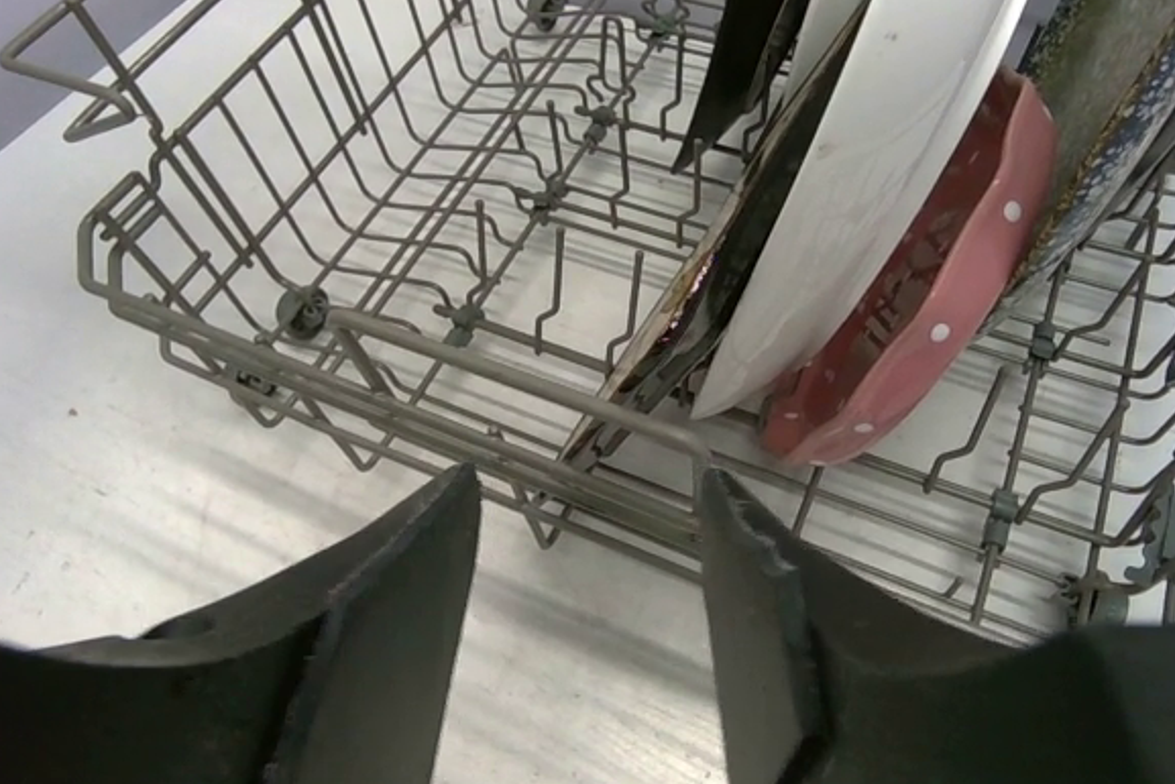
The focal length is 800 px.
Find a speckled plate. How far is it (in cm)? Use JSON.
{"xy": [943, 275], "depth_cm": 26.8}
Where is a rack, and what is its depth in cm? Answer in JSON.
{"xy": [438, 168], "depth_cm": 57.6}
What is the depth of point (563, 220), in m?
0.522
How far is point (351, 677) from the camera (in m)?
0.081
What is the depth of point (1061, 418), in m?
0.423
